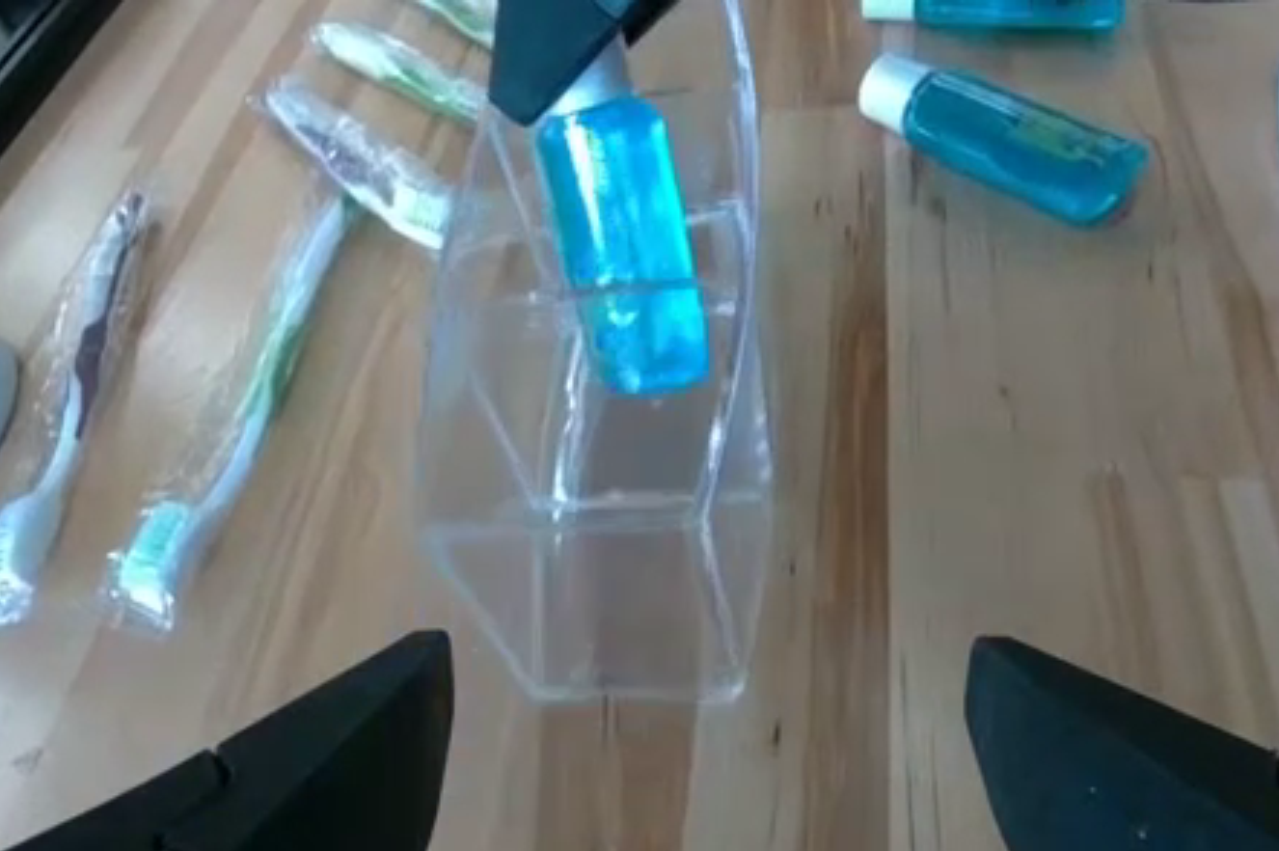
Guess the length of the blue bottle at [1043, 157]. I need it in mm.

Approx. 97 mm.

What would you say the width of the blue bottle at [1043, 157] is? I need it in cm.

Approx. 2.8 cm.

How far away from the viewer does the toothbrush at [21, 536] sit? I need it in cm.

Approx. 29.3 cm.

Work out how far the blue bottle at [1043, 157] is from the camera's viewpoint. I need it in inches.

Approx. 11.1 in.

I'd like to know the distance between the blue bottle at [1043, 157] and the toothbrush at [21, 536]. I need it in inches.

Approx. 13.3 in.

